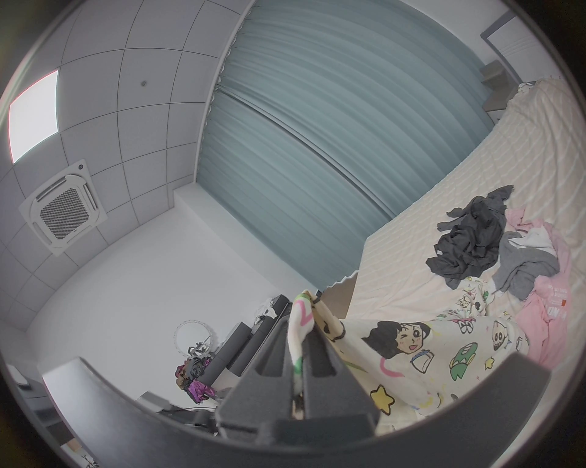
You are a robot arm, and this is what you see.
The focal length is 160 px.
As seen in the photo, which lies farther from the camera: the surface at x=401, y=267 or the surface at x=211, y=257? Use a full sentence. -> Comparing the surface at x=211, y=257 and the surface at x=401, y=267, the more distant object is the surface at x=211, y=257.
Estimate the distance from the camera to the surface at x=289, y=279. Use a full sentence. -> Looking through the camera, the surface at x=289, y=279 is about 2.34 meters away.
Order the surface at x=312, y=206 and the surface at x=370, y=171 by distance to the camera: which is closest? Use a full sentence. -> Between the surface at x=312, y=206 and the surface at x=370, y=171, the lens is nearest to the surface at x=370, y=171.
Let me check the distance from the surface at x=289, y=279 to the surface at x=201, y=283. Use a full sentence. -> The actual distance between the surface at x=289, y=279 and the surface at x=201, y=283 is close to 1.30 meters.
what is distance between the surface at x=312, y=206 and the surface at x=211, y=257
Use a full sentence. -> The distance of the surface at x=312, y=206 from the surface at x=211, y=257 is about 1.75 meters.
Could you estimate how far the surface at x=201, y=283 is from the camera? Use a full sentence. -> The distance from the camera to the surface at x=201, y=283 comes out to 2.04 meters.
